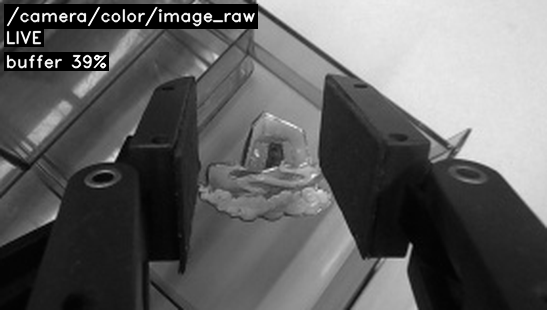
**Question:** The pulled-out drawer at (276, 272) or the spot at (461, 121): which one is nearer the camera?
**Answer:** the pulled-out drawer at (276, 272)

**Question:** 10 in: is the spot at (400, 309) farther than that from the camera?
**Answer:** nope

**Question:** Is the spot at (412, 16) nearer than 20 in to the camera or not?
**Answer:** yep

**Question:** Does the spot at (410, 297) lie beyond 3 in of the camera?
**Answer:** yep

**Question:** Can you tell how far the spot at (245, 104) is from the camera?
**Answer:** 6.9 in

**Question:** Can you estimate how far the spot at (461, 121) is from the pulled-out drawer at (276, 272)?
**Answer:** 3.9 in

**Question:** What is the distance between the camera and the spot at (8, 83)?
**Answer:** 2.7 in

